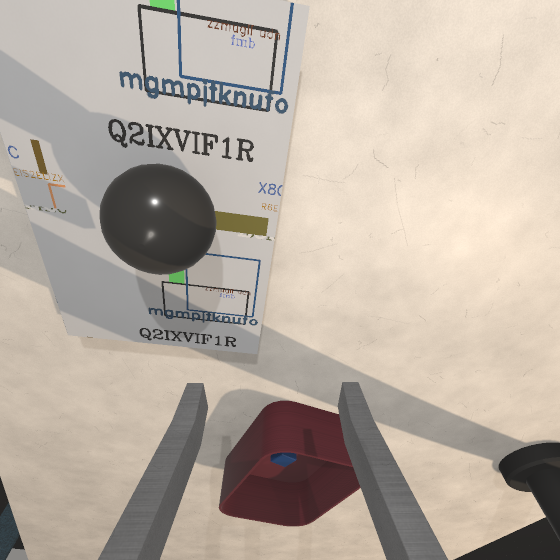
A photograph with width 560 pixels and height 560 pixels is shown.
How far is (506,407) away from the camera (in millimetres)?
337

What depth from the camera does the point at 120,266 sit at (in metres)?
0.214

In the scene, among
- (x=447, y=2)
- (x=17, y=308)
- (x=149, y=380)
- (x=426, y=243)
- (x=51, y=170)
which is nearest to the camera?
(x=447, y=2)

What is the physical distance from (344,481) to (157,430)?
0.733 feet

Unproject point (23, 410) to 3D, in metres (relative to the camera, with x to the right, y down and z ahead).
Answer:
(-0.281, 0.143, 0.341)

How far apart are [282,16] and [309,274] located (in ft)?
0.501

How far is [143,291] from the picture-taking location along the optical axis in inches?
8.90

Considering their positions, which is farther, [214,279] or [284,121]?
[214,279]

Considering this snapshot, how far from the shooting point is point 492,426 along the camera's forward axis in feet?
1.175

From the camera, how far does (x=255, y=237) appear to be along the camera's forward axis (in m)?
0.201

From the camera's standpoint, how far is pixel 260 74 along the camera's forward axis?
5.95 inches

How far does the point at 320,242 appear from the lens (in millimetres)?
223

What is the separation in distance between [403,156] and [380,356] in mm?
180

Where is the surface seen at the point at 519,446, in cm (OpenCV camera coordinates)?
(29.5, 20.5, 38.3)

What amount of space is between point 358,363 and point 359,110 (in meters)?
0.215

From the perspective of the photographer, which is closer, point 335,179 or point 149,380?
point 335,179

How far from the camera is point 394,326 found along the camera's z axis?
270 millimetres

